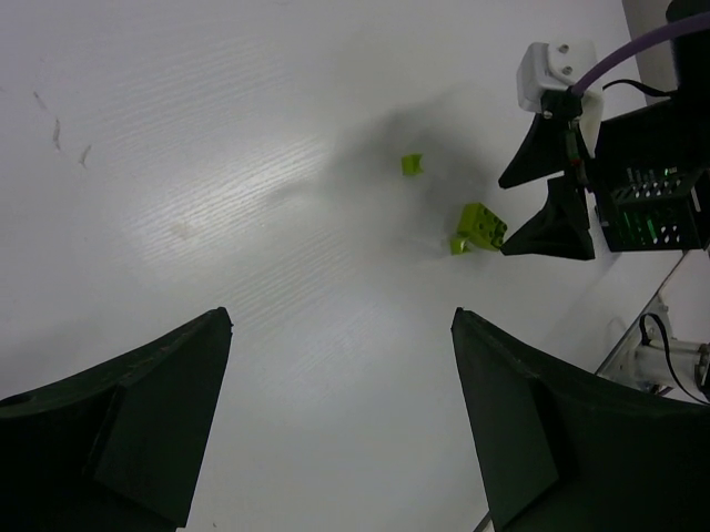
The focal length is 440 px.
How far are the gripper fingertips from the tiny yellow-green lego at pixel (413,169), in millimeters?
274 millimeters

